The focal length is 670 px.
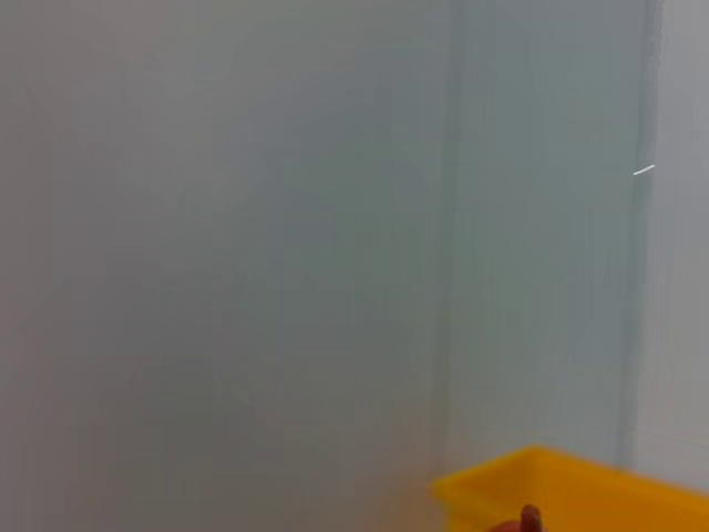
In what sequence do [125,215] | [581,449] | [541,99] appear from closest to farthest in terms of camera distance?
[125,215] < [541,99] < [581,449]

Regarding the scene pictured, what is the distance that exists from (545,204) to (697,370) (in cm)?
33.2

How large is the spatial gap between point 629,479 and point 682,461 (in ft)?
1.244

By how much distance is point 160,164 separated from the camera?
33.9cm

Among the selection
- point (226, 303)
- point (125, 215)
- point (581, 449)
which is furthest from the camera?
point (581, 449)

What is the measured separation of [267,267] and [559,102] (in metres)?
0.386

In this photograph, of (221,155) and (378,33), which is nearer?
(221,155)

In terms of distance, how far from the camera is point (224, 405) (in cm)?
37.9

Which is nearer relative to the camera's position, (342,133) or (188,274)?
(188,274)

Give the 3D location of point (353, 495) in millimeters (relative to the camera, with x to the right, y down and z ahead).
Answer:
(5, 154, 462)

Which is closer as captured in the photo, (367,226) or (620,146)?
(367,226)

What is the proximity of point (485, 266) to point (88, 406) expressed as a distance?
0.345 m

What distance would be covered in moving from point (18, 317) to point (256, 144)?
0.506 ft

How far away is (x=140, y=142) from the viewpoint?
1.085 feet

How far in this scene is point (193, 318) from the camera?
1.181ft

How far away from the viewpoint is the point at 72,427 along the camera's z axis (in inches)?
12.55

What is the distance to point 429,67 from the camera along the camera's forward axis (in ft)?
1.611

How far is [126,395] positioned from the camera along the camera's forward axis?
1.104 ft

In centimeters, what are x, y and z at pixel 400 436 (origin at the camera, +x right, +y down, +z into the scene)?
(3.9, 12.2, 49.4)

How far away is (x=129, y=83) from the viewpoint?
0.325 m

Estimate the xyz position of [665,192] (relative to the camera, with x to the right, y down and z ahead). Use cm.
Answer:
(38.2, -9.3, 82.0)

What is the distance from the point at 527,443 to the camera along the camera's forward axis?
639mm
